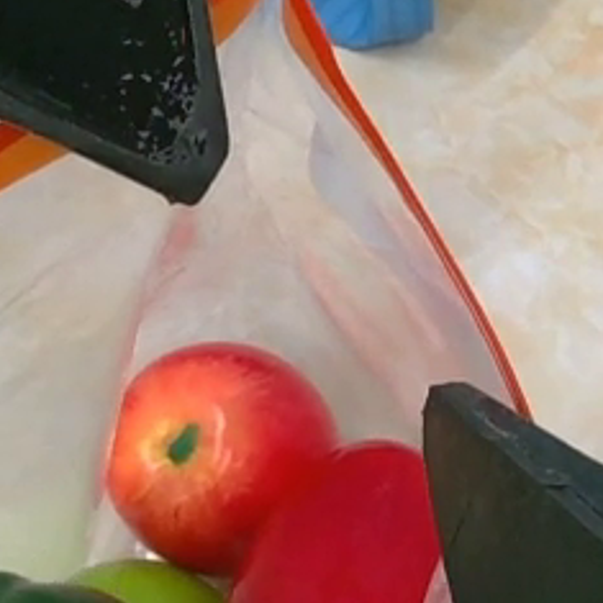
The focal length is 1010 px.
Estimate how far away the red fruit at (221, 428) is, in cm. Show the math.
Real span ≈ 7.0 cm
Edges: (137, 529), (279, 360)
Span in pixels = √((279 - 137)² + (529 - 360)²) = 221 px
Distance = focal length · real span / span in pixels = 1010 · 7.0 / 221 = 32.0 cm
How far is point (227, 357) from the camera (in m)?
0.324
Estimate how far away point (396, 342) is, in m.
0.403
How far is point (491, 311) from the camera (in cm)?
41.1
